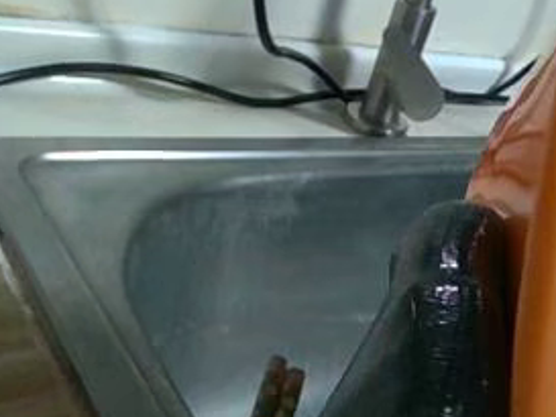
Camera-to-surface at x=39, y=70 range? 0.471 metres
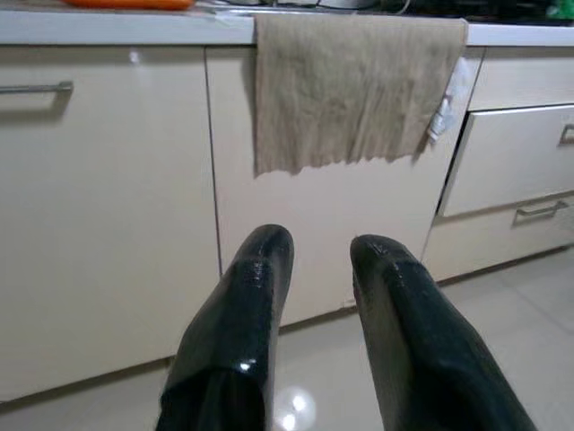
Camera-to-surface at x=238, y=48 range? 0.551 metres
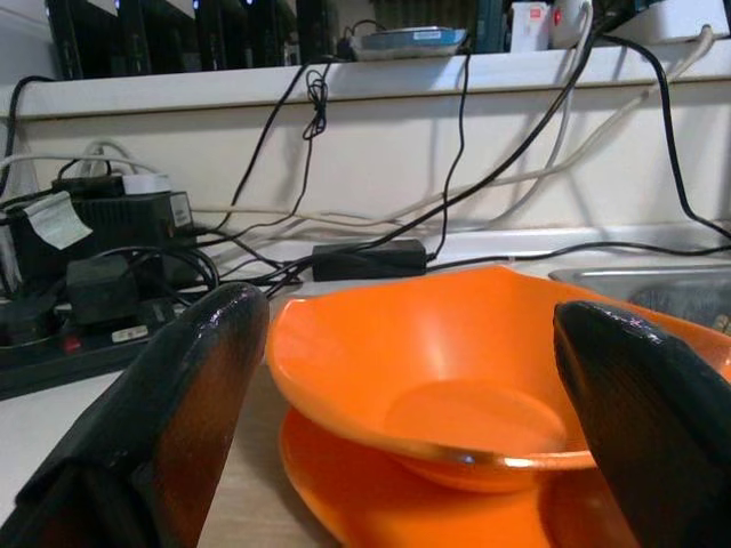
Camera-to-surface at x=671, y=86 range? 0.529 metres
